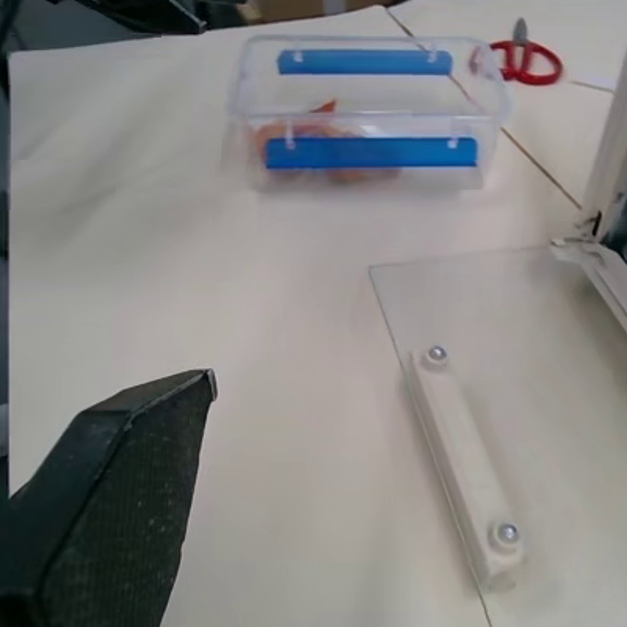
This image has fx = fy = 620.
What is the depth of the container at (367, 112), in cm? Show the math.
Real size: about 19.6 cm
Endpoints: (231, 111), (508, 114)
Size in pixels = sqrt((508 - 231)^2 + (114 - 111)^2) = 277 px
Depth = focal length * real size / size in pixels = 620 * 19.6 / 277 = 43.9 cm
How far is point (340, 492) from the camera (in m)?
0.301
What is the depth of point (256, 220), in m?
0.447
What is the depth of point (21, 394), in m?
0.334
